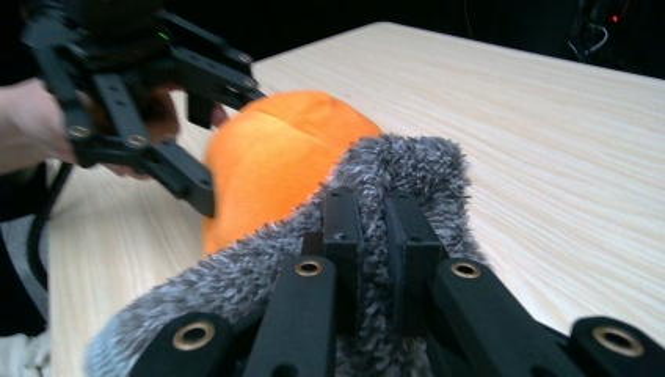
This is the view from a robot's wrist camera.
<question>How far does the grey fur at column 408, row 165 lie from the point of view of this shot? [cm] A rough figure will do. Spell it out.</question>
<answer>Twelve centimetres</answer>
<question>The plush at column 275, row 157 and the grey fur at column 408, row 165: distance? [cm] A rough figure will do. Spell it out.</question>
<answer>Six centimetres</answer>
<question>depth of the plush at column 275, row 157
[cm] A rough figure will do. Spell it out.</question>
<answer>Fifteen centimetres</answer>
<question>How much is the distance from point column 388, row 66 to point column 193, row 183? [cm] A rough figure will do. Spell it out.</question>
<answer>Forty-two centimetres</answer>
<question>Does point column 648, row 143 or point column 540, row 236 sit farther from the camera?</question>
<answer>Point column 648, row 143</answer>
<question>For the log: distance between point column 69, row 274 and point column 540, row 236? [cm] A rough figure will do. Spell it out.</question>
<answer>Thirty-four centimetres</answer>
